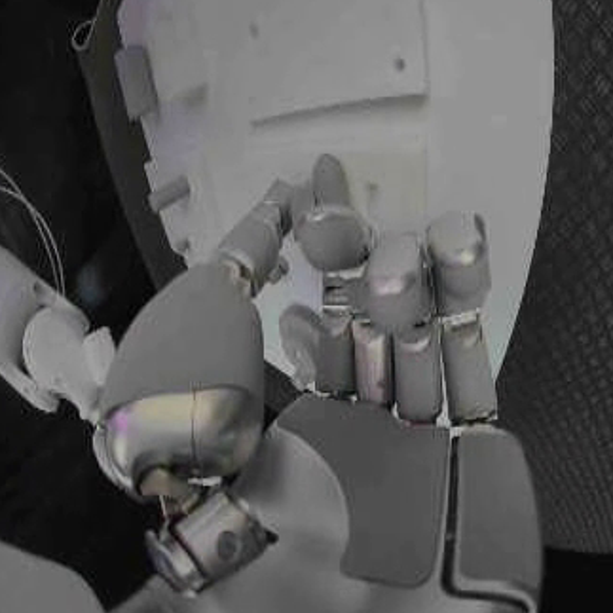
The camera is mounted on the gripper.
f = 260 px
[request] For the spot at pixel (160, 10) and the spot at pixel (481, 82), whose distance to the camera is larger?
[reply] the spot at pixel (160, 10)
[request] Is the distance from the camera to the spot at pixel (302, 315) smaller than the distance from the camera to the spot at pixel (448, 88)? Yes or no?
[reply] no
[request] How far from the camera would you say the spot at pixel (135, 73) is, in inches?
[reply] 6.7 inches
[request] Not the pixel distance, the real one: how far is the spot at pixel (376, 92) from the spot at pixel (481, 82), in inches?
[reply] 1.7 inches
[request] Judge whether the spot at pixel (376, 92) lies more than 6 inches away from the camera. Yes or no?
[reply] no
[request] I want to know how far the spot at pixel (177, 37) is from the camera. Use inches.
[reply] 4.8 inches
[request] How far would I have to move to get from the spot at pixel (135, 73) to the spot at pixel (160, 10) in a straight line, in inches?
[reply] 3.0 inches
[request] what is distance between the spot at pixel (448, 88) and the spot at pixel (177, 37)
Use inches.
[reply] 6.9 inches
